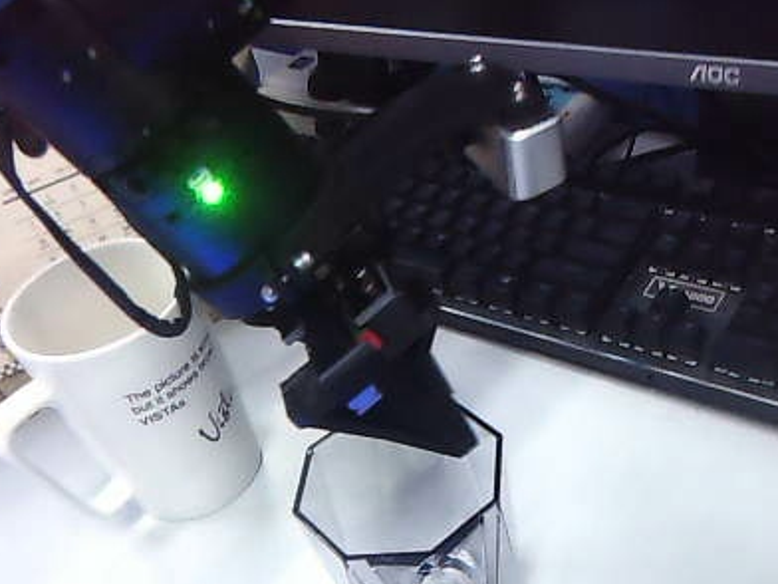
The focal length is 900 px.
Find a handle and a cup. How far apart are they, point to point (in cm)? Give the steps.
Handle: at (34, 396), depth ≈ 39.7 cm
Cup: at (147, 404), depth ≈ 40.5 cm
Offset across the image ≈ 4.6 cm
Depth offset = 40.5 − 39.7 = 0.8 cm
Distance = √(offset across the image² + depth offset²) = √(4.6² + 0.8²) = 4.7 cm
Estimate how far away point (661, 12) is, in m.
0.431
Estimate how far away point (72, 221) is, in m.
0.511
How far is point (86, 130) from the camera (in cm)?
25.0
